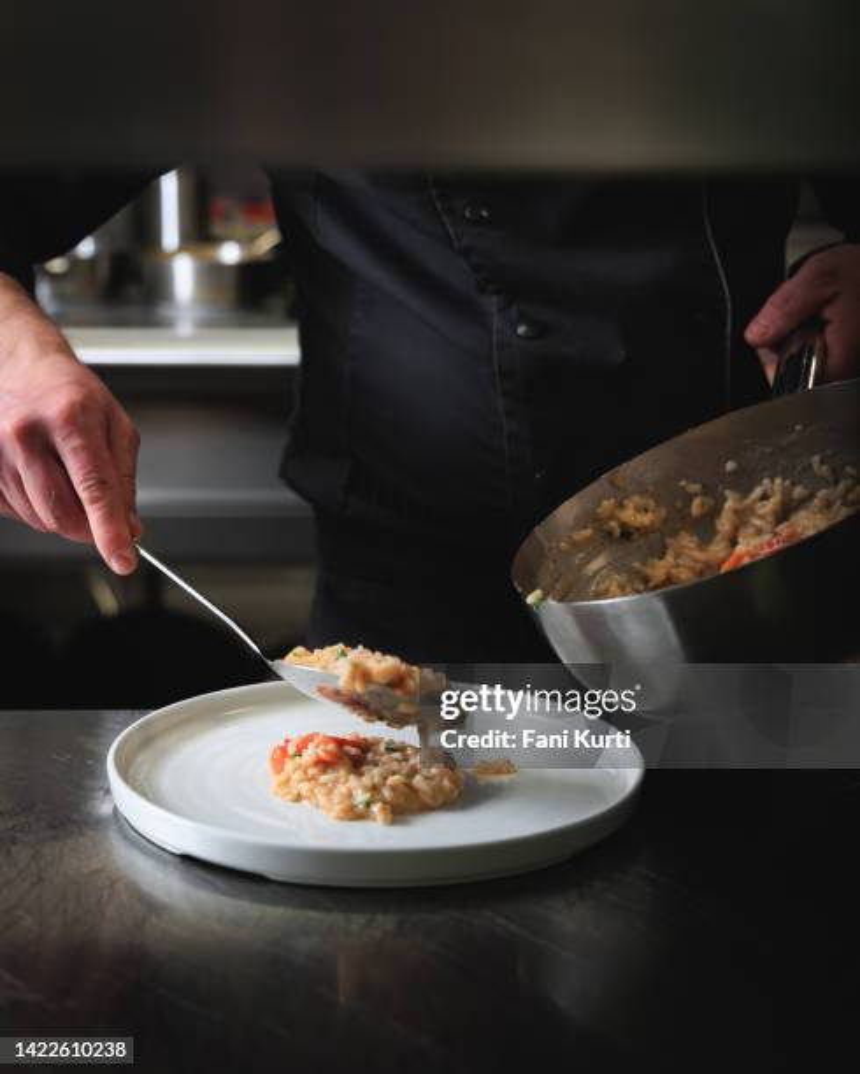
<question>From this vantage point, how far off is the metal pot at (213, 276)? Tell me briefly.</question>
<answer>227.6cm.</answer>
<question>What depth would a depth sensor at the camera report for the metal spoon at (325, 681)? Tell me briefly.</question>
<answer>Approximately 111.2cm.</answer>
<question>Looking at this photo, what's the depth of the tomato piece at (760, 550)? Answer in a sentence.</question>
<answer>The camera is 117.6cm from the tomato piece at (760, 550).</answer>
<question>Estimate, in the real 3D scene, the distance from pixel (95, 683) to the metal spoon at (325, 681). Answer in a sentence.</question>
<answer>My estimate is 102.3cm.</answer>
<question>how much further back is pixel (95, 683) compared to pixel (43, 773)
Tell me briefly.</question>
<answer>97.8cm, approximately.</answer>
